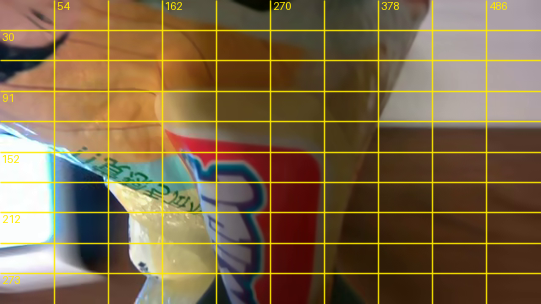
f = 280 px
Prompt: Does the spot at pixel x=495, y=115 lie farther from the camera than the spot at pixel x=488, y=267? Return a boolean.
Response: True

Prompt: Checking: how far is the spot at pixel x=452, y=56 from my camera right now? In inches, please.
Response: 12.1 in

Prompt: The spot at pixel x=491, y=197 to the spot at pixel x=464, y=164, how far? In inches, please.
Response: 1.5 in

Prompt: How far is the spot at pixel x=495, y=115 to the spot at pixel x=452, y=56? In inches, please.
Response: 3.1 in

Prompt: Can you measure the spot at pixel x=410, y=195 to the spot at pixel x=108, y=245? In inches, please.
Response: 11.3 in

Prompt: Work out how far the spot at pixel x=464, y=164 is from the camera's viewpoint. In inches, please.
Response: 11.0 in

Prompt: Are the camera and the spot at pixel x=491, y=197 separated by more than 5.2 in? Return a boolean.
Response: True

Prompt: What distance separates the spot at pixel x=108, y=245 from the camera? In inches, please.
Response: 9.7 in

